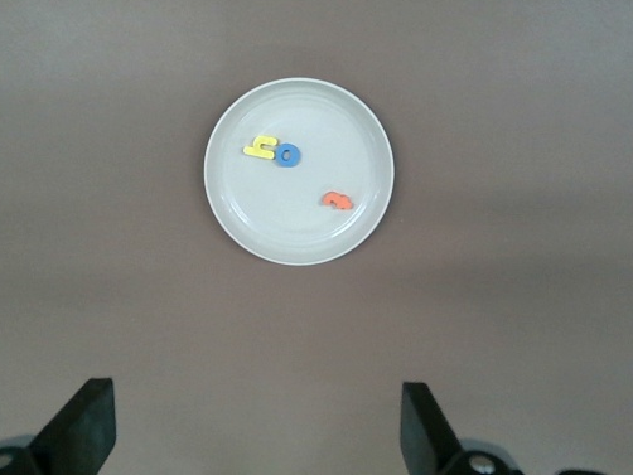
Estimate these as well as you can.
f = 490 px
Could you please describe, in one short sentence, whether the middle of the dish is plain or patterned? The middle of the dish is plain, with no printed pattern.
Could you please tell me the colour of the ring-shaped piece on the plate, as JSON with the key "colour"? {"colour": "blue"}
What's the difference between how far the spot at (373,422) is and how far the beige plate at (366,137) is from the camera? Around 10.9 centimetres deeper.
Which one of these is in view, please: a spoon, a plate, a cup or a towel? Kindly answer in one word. Plate
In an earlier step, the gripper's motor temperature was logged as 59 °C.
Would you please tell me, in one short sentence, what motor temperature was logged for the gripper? The gripper's motor temperature was logged as 59 °C.
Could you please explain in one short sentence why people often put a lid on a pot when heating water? A lid keeps heat and steam in, so the water heats up faster.
